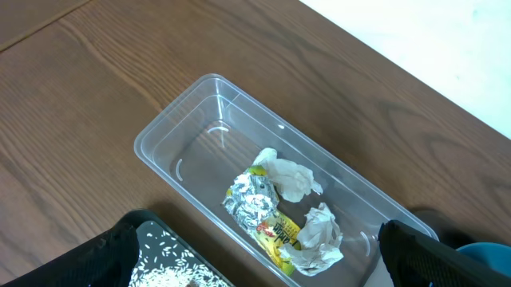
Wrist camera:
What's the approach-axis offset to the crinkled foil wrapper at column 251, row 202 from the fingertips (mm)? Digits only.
181

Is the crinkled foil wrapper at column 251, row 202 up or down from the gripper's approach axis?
down

